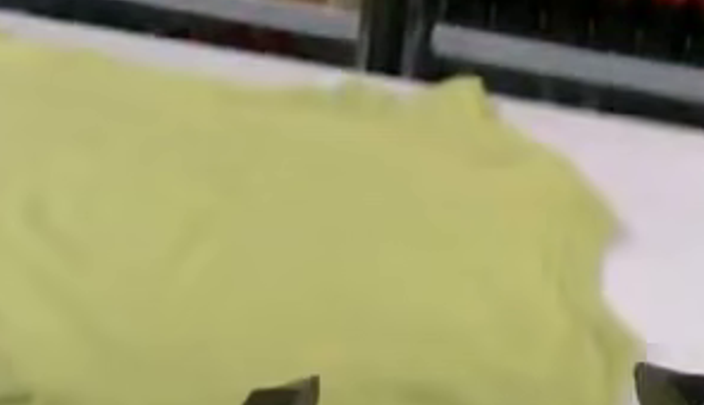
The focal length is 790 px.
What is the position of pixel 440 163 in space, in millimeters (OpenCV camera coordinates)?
(61, -27, 537)

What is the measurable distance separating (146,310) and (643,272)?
0.854 feet

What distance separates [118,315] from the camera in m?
0.357

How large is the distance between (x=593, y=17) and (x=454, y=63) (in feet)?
0.800

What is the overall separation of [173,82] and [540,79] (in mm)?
851

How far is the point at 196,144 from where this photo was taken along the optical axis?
0.526 m

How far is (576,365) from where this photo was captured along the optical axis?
342mm

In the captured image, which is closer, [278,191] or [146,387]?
[146,387]

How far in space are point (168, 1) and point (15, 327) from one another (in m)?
0.958

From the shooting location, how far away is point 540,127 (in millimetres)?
617

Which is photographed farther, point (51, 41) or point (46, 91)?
point (51, 41)

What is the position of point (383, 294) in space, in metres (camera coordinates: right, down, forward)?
(0.016, 0.045, 0.385)

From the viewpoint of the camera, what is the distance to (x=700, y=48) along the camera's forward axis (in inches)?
43.34

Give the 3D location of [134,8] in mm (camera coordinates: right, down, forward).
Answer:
(-372, -339, 1455)

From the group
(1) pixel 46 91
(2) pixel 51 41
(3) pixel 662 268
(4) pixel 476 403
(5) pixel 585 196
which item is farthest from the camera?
(2) pixel 51 41

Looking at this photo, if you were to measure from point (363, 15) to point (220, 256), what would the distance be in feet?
2.420

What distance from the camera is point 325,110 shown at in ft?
1.969

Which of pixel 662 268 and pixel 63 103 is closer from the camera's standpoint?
pixel 662 268

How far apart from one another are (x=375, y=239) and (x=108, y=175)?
0.525 ft

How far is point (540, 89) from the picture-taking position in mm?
1331

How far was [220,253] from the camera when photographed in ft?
1.344

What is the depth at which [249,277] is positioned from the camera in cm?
39.1

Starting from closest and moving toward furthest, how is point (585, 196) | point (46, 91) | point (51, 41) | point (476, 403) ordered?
point (476, 403) < point (585, 196) < point (46, 91) < point (51, 41)
